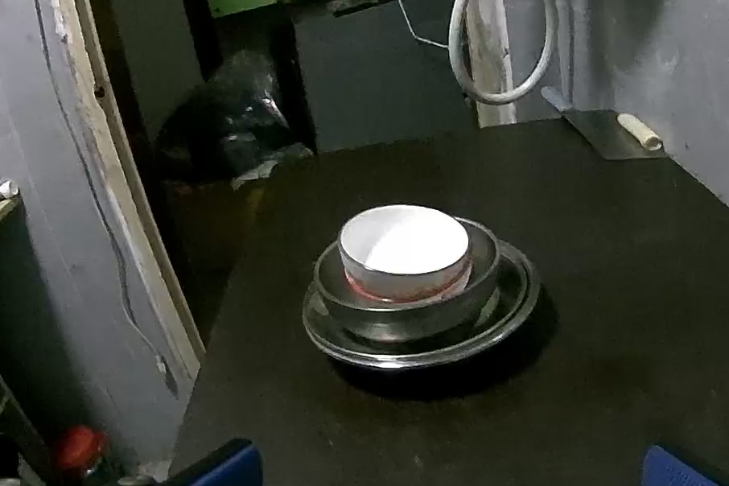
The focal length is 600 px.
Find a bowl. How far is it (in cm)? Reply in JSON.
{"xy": [402, 253], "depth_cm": 38.7}
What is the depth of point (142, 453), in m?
1.33
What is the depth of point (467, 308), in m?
0.38
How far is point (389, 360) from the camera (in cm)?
36.0
